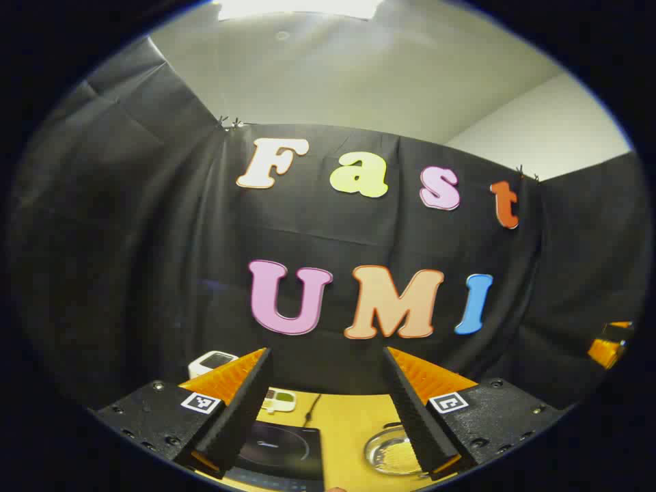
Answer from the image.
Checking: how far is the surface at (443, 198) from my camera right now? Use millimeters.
800 mm
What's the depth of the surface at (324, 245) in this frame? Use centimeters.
76.2 cm
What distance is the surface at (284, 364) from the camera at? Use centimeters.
69.8 cm
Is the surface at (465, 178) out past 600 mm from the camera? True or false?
True
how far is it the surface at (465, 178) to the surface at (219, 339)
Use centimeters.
132.0 cm
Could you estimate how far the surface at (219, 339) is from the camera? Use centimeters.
71.5 cm
